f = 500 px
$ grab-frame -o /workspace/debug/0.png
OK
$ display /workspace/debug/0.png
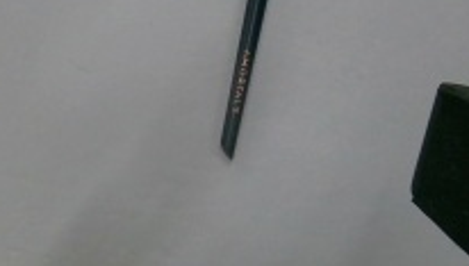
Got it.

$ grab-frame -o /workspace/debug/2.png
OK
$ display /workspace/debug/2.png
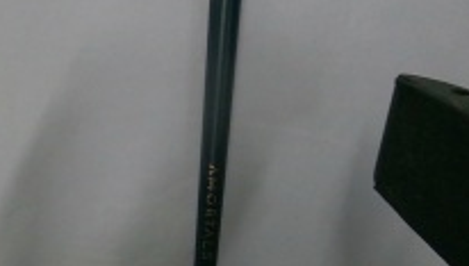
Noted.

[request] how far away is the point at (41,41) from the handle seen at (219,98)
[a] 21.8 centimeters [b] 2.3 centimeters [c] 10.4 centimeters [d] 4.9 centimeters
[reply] d
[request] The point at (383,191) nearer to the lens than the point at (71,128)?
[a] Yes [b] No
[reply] a
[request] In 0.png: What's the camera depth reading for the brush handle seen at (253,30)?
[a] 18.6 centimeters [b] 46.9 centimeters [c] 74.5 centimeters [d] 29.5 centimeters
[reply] a
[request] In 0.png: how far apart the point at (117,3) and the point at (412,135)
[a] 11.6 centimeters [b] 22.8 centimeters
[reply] a
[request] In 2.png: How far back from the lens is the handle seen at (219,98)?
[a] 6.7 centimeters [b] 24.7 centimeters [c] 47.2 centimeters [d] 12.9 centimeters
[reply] d
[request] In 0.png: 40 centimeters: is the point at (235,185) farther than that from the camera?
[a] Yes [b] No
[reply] b
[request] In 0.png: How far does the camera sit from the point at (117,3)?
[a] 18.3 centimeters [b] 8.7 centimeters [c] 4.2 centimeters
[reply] a
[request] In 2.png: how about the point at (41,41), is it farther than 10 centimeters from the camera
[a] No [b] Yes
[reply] b
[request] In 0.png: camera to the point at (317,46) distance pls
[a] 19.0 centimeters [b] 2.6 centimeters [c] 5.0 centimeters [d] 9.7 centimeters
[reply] a
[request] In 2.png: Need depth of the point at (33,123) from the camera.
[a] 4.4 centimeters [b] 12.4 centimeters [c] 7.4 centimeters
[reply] b
